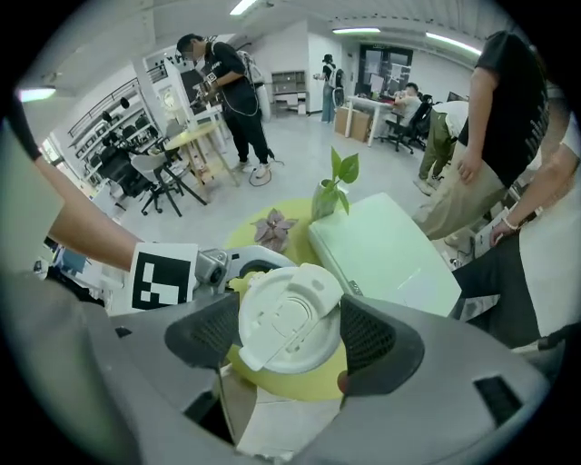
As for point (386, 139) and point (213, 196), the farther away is point (386, 139).
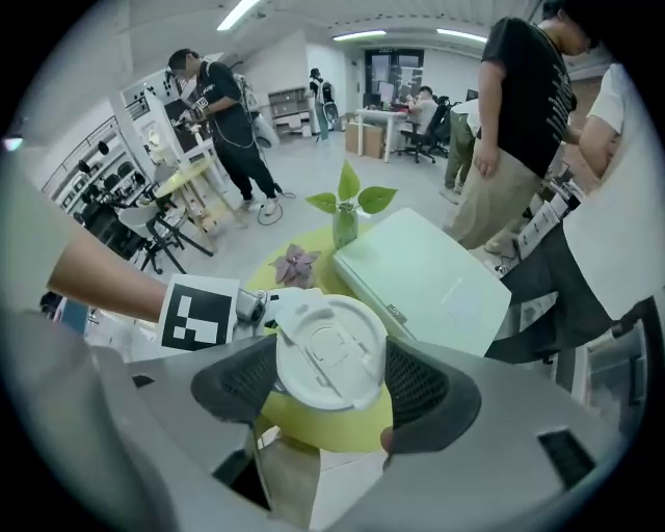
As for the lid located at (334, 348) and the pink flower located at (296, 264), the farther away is the pink flower.
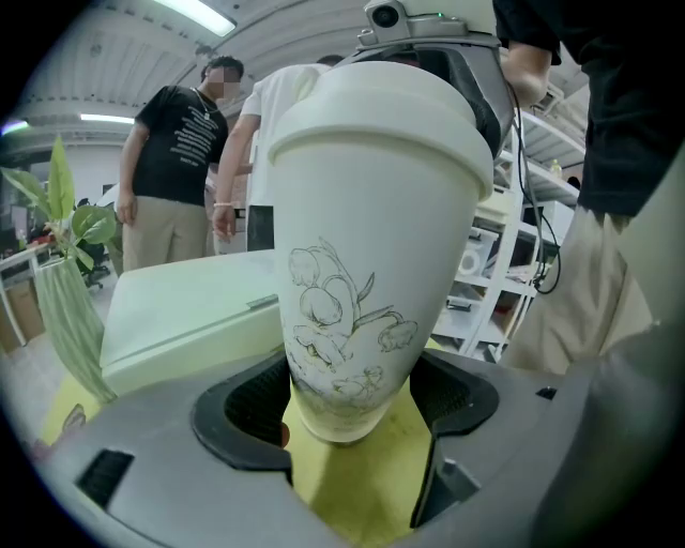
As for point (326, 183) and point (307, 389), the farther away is point (307, 389).
